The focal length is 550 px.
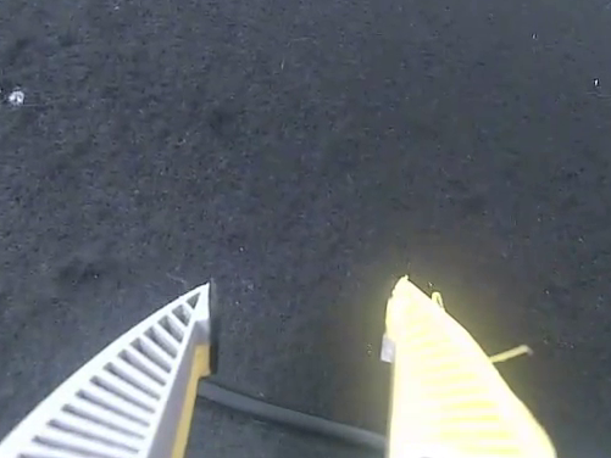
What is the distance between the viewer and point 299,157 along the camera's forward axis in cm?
22.6

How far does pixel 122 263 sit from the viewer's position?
0.192 metres

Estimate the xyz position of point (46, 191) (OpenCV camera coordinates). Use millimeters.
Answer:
(-97, -14, 202)

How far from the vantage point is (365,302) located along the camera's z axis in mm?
199

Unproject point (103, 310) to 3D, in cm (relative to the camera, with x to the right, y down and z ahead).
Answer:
(-6.8, 2.7, 18.3)

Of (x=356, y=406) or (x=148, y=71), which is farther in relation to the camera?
(x=148, y=71)

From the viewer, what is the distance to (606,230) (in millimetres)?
232

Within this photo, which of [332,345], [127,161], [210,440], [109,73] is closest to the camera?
[210,440]

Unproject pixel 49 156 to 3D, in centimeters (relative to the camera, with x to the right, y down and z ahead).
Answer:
(-9.9, -2.8, 21.0)

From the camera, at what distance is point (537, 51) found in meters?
0.277

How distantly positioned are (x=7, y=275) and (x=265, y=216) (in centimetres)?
9.2

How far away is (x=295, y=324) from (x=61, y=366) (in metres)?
0.077

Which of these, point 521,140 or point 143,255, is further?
point 521,140

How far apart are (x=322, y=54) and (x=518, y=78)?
93mm

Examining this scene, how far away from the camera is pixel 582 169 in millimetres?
246

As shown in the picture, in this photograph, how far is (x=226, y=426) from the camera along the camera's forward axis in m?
0.172

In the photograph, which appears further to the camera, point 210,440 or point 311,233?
point 311,233

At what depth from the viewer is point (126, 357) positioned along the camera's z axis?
9.9cm

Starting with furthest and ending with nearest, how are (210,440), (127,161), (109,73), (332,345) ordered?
(109,73) → (127,161) → (332,345) → (210,440)

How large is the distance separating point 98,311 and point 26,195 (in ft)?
0.182

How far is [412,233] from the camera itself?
0.707 feet

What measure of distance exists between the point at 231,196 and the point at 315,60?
8.5cm

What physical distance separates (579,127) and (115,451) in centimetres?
24.6
